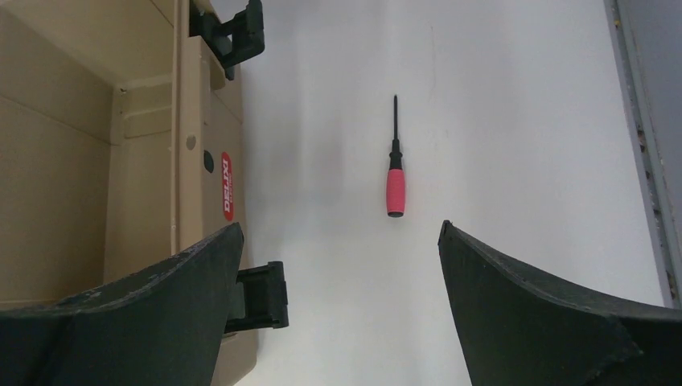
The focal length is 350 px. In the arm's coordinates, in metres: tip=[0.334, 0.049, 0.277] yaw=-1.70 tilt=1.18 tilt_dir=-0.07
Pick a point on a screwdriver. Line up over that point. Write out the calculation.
Screwdriver: pixel (396, 174)
Where the gripper would land: (376, 270)
Offset right in the image ≈ 0.028 m
Offset up in the image ≈ 0.109 m
Image right, in the arm's axes = (cos(yaw), sin(yaw)) = (cos(-1.70), sin(-1.70)) = (-0.129, -0.992)
Image up, in the arm's axes = (-sin(yaw), cos(yaw)) = (0.992, -0.129)
Move = offset right · image right + offset up · image up = 0.028 · (-0.129, -0.992) + 0.109 · (0.992, -0.129) = (0.105, -0.042) m
Goal = tip + move = (0.334, 0.049) + (0.105, -0.042) = (0.439, 0.007) m
Distance to move = √(0.105² + (-0.042)²) = 0.113 m
Lined up already (within 0.02 m)? 0.113 ≥ 0.02, so no
